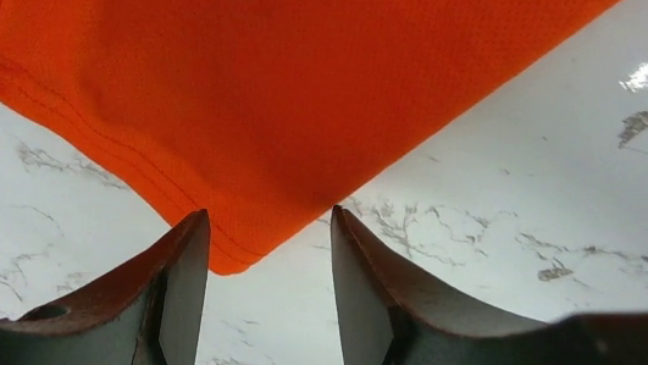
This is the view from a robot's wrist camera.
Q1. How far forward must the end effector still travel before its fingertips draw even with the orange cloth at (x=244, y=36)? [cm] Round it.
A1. Estimated 3 centimeters.

